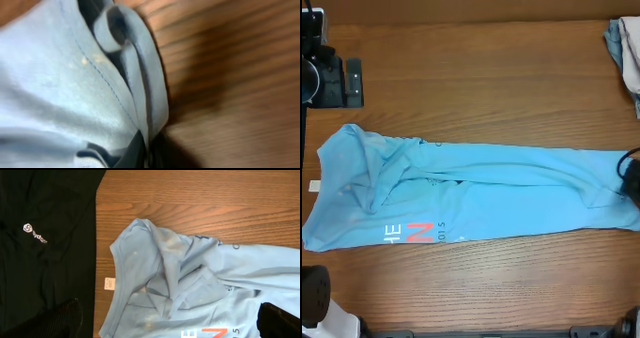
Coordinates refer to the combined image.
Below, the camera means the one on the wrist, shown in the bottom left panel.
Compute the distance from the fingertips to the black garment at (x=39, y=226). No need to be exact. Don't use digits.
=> Four hundred eleven millimetres.
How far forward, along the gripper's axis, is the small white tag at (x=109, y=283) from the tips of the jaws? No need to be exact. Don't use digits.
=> Two hundred fifty-four millimetres.
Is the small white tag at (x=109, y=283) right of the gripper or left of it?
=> Left.
